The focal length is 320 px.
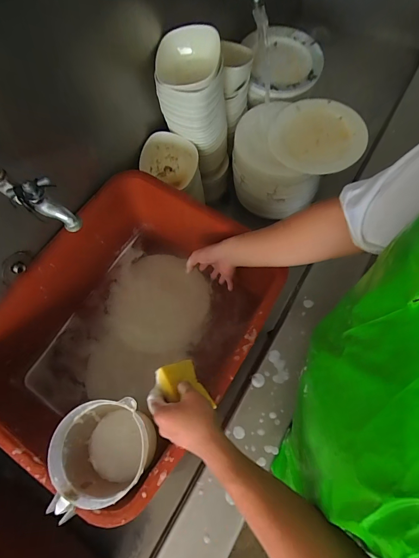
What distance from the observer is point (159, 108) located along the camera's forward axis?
2.535 feet

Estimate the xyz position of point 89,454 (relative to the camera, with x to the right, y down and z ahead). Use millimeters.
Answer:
(-215, 315, 563)

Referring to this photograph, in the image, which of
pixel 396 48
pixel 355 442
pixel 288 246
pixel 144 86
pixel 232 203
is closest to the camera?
pixel 355 442

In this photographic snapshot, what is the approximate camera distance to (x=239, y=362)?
54.3 centimetres

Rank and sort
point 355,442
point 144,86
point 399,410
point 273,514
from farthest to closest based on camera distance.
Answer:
1. point 144,86
2. point 273,514
3. point 355,442
4. point 399,410

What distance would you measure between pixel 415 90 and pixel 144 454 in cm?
105.7

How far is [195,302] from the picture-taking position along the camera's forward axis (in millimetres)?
784

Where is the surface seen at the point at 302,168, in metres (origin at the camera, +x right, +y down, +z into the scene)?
(0.225, -0.264, 0.791)

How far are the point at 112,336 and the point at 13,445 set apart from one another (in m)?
0.292

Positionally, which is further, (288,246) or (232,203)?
(232,203)

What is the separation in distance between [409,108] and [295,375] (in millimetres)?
755

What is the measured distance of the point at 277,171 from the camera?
791 millimetres

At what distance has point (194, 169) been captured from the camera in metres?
0.807

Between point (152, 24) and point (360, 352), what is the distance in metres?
0.736

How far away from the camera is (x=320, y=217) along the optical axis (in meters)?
0.469

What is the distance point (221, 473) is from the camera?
0.378 m

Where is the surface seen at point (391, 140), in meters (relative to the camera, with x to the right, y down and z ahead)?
(0.463, -0.350, 0.841)

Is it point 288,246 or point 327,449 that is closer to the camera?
point 327,449

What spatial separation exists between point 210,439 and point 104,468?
0.275m

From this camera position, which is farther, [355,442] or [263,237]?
[263,237]

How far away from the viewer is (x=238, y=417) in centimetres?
58.8

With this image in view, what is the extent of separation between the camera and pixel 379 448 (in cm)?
21.5

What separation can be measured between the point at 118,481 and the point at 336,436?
0.442 m
